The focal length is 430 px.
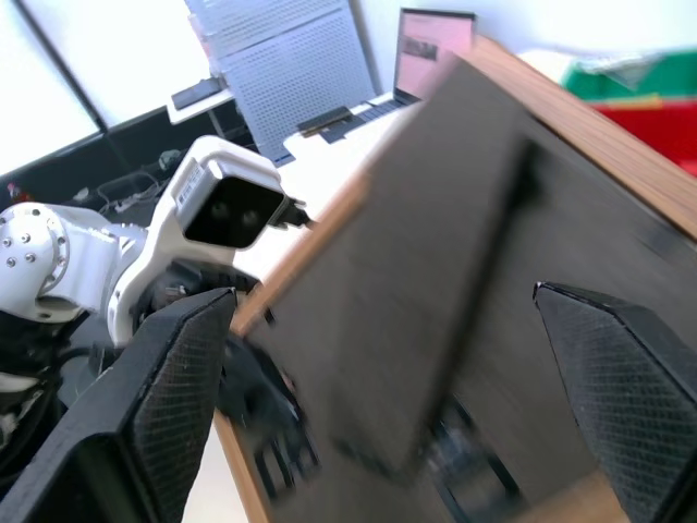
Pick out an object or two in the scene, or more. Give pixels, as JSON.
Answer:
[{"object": "stand", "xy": [459, 305]}]

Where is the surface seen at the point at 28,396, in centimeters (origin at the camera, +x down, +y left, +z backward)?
(8.7, 20.3, -27.4)

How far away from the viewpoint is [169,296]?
0.21 meters

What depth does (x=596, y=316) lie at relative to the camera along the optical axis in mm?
81

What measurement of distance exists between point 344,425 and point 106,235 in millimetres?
166

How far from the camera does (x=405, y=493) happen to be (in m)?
0.18

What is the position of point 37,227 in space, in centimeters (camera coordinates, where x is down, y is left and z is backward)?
(-1.9, 16.9, -23.6)

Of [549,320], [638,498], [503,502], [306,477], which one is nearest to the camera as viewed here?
[638,498]

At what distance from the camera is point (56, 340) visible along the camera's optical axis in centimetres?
26.8

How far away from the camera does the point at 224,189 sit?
0.634ft

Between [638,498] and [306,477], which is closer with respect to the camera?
[638,498]

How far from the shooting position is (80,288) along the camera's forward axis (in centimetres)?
23.6

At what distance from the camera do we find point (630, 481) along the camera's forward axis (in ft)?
0.23

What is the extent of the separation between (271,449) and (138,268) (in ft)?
0.38

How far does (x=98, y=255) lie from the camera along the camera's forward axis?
9.29 inches

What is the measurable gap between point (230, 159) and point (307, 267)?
0.219 ft
